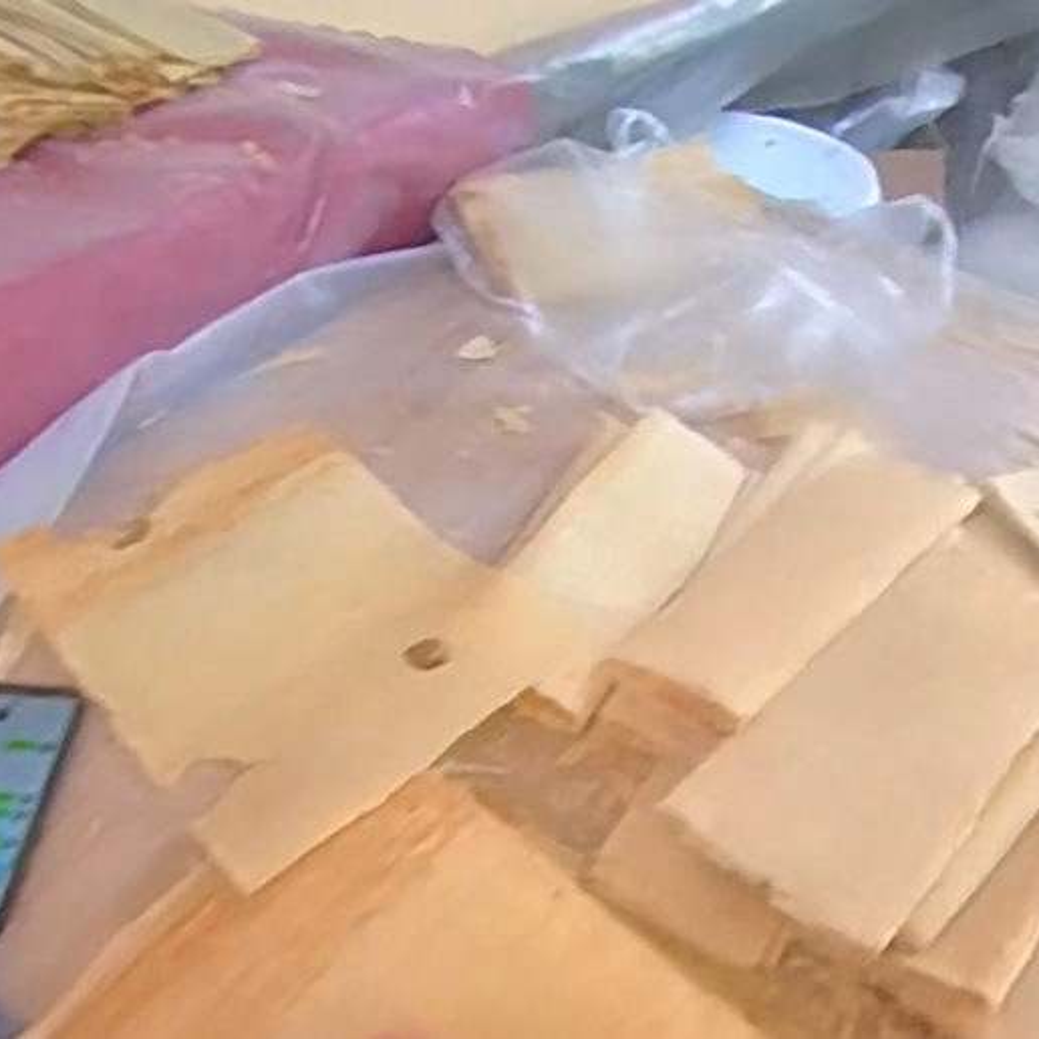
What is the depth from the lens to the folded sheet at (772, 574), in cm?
81.1
